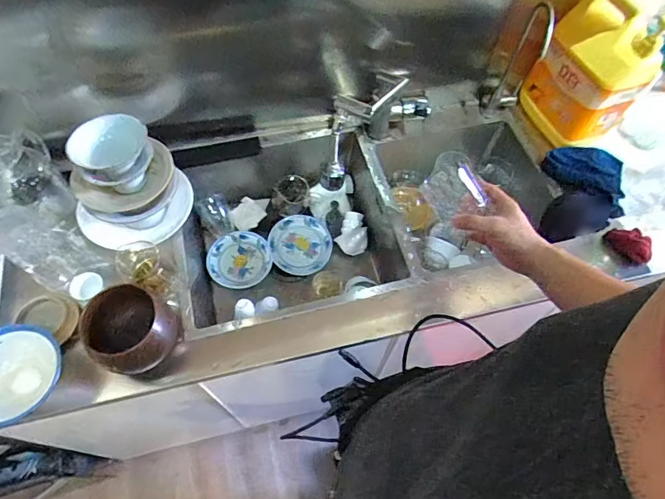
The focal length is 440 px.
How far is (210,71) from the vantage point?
4.712 ft

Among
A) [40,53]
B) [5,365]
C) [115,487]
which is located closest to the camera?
[5,365]

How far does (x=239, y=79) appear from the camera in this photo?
1.46 metres

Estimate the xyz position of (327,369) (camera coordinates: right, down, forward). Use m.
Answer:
(-0.010, 0.263, 0.966)

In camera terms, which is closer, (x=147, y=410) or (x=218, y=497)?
(x=147, y=410)

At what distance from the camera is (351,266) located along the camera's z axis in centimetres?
108.3

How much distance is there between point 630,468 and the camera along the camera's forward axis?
0.624 ft

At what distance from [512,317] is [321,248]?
0.46m

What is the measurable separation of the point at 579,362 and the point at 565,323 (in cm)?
6.0

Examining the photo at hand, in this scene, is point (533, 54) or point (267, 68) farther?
point (267, 68)

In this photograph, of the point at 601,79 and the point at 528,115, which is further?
the point at 528,115

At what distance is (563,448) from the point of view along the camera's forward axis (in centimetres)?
21.9

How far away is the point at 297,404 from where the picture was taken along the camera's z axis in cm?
126.3

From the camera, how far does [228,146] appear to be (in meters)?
1.02

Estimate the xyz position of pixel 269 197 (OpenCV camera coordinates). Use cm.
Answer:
(-15.9, -13.1, 111.0)

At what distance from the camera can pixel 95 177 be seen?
0.73m

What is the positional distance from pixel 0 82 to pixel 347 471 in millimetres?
880

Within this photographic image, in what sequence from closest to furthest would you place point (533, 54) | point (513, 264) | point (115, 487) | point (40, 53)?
point (513, 264) → point (40, 53) → point (533, 54) → point (115, 487)

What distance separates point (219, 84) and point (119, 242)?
33.41 inches

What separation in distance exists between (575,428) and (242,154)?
36.84 inches

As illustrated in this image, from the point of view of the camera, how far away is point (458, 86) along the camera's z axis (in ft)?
3.55

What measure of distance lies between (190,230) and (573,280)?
0.81 metres

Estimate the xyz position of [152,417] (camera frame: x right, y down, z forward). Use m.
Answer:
(-0.417, 0.390, 1.025)
